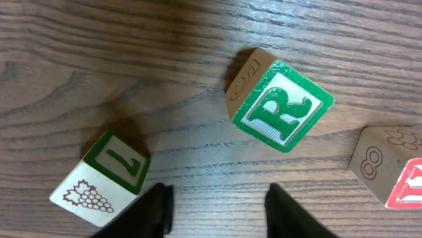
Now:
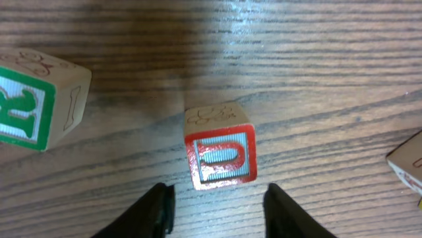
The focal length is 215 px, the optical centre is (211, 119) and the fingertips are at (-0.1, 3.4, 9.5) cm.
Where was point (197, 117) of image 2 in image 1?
[396, 139]
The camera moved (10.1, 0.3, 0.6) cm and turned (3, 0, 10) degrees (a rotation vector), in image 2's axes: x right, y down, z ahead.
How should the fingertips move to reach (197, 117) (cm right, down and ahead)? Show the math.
Same point in image 1: (396, 139)
Lens distortion: small
With the camera's turn undone = (396, 139) rotated by (-3, 0, -10) degrees = (398, 118)
Parallax in x = 398 - 197 = 201 px
Pixels from centre = 398 - 211 = 187 px
Depth = (focal length * move right - pixels from centre * move ahead) / parallax = (215 * 10.1 - 187 * 0.6) / 201 = (2171.5 - 112.2) / 201 = 2059.3 / 201 = 10.2 cm
Right of the camera = (x - centre x) * depth / focal length = (197 - 211) * 10.2 / 215 = -0.7 cm
Down from the camera = (y - centre y) * depth / focal length = (117 - 119) * 10.2 / 215 = -0.1 cm
From the fingertips = (right, down, depth) - fingertips = (-0.7, -0.1, 10.2) - (-0.1, 3.4, 9.5) = (-0.6, -3.5, 0.7) cm
Would closing now pinch that exact spot? no
